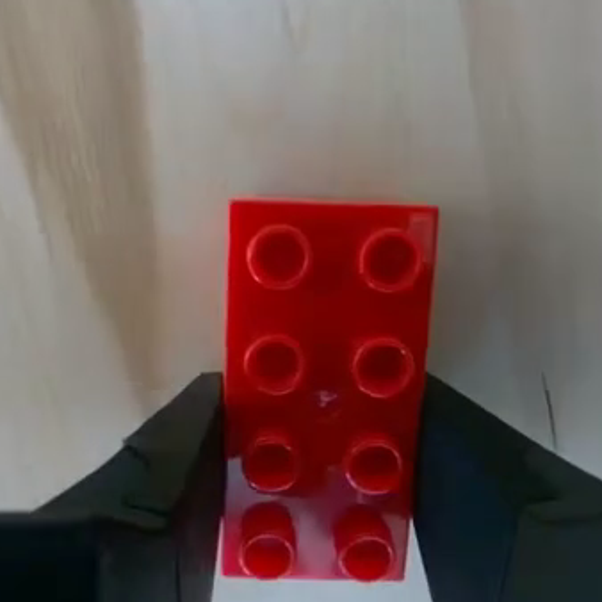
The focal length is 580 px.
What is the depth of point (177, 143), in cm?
11.0
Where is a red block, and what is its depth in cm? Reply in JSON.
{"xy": [330, 260], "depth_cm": 8.5}
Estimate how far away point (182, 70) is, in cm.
10.8
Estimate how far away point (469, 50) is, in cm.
10.6
